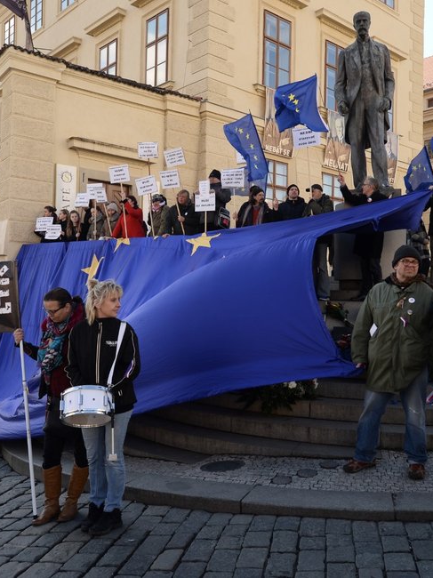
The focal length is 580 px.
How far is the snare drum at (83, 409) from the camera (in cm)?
401.2
